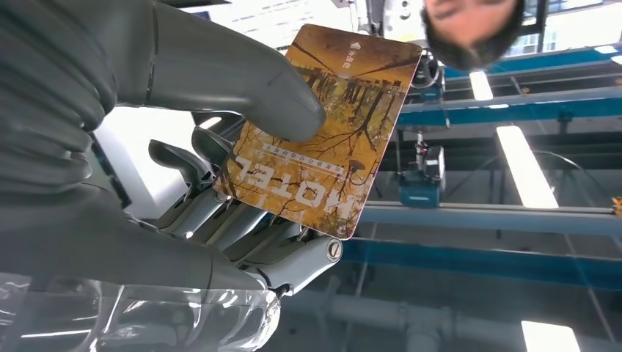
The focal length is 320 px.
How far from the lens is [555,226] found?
6.010 ft

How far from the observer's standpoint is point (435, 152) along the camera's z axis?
195.7 centimetres

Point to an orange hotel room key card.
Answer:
(322, 132)

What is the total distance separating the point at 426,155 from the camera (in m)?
1.973

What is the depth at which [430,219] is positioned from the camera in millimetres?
2149
